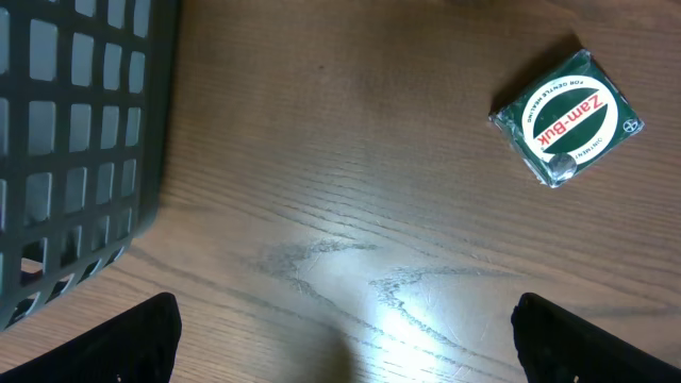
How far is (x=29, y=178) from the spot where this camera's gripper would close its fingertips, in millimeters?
171

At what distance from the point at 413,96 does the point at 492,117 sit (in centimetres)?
5.8

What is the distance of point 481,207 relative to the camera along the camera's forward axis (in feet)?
0.850

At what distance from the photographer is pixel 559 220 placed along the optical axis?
252mm

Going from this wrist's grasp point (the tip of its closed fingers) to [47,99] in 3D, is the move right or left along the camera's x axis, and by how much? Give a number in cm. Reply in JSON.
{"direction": "left", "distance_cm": 14.2}

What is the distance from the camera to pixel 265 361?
313 millimetres

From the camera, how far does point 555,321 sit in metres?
0.077

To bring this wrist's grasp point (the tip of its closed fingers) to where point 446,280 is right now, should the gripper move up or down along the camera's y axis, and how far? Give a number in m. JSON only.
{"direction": "down", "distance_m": 0.036}

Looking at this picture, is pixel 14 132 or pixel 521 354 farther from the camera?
pixel 14 132

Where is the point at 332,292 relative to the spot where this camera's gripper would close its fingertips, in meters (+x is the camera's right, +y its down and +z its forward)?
(-0.008, 0.050, 0.195)

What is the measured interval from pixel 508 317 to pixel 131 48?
329mm

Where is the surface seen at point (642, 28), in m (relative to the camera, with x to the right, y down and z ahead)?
(0.195, -0.107, 0.223)

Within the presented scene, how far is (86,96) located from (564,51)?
298 millimetres

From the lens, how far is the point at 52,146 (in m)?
0.173

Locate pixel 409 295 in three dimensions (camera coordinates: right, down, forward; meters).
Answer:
(0.054, 0.084, 0.280)

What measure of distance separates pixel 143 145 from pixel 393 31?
20.0 centimetres

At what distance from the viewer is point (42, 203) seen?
175 millimetres

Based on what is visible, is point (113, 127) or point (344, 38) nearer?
point (113, 127)

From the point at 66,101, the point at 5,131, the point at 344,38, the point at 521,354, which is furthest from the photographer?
the point at 344,38

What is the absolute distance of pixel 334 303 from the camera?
292mm

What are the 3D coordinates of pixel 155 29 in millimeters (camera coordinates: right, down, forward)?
(-130, -113, 238)

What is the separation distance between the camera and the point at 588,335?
0.223 ft

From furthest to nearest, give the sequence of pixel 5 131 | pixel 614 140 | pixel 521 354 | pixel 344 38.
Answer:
1. pixel 344 38
2. pixel 614 140
3. pixel 5 131
4. pixel 521 354

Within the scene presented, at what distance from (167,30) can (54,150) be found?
129mm

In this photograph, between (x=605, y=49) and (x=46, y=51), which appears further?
(x=605, y=49)

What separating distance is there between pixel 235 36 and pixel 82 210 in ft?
0.536

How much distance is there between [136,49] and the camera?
22.2 centimetres
